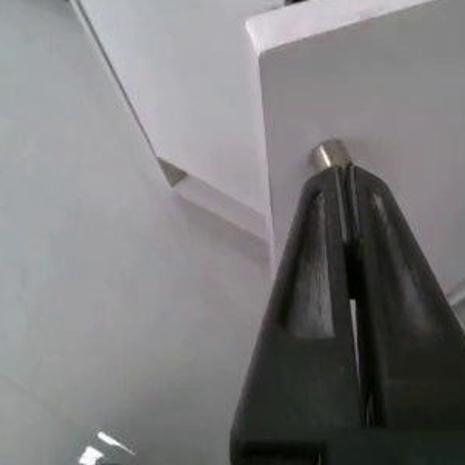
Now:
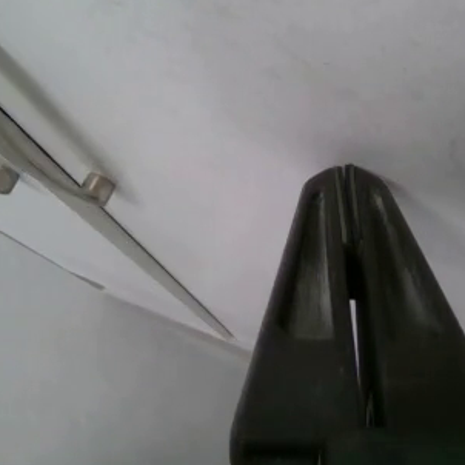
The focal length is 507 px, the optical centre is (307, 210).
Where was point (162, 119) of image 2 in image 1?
out of view
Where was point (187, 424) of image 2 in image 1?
[233, 311]
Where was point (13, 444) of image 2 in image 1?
[81, 304]
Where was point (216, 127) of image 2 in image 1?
out of view
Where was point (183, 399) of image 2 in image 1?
[233, 290]
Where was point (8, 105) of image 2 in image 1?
out of view
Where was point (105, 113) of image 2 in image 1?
out of view
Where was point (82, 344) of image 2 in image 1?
[151, 231]
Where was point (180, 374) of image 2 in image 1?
[233, 269]
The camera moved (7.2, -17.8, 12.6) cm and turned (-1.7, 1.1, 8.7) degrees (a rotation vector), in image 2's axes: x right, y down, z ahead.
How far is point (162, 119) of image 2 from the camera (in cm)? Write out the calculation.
Same point in image 1: out of view, so can't triangulate
Depth by eye ≈ 15.5 cm
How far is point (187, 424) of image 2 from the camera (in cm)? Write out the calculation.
Same point in image 1: (233, 311)
Lens distortion: small
With the camera's turn undone = (233, 311) rotated by (1.7, -1.1, -8.7) degrees = (238, 306)
Parallax in y = 306 − 424 = -118 px
Pixels from centre = 306 − 210 = 96 px
Depth = (focal length × move down − pixels from centre × move ahead) / parallax = (507 × (-17.8) − 96 × 12.6) / (-118) = (-9024.6 − 1209.6) / (-118) = -10234.2 / (-118) = 86.7 cm
